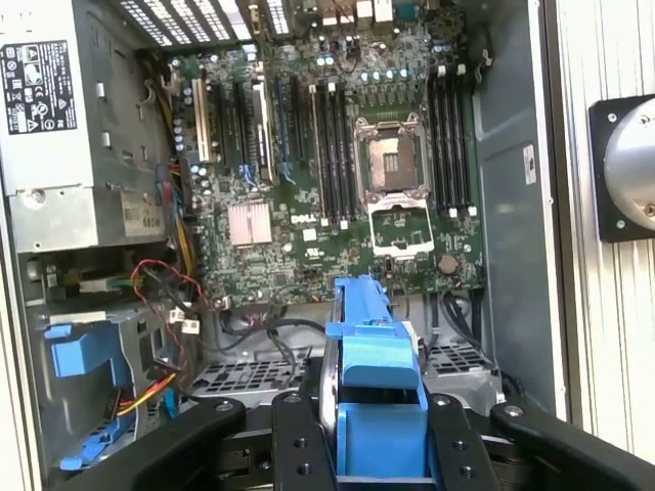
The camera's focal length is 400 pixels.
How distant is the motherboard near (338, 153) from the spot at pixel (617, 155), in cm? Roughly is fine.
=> 31 cm
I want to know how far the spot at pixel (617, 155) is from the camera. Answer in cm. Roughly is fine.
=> 43 cm
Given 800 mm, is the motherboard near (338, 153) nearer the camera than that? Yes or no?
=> yes
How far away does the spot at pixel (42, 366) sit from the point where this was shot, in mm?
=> 318 mm
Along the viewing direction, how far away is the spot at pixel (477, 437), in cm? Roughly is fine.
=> 9 cm
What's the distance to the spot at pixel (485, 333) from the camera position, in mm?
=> 453 mm
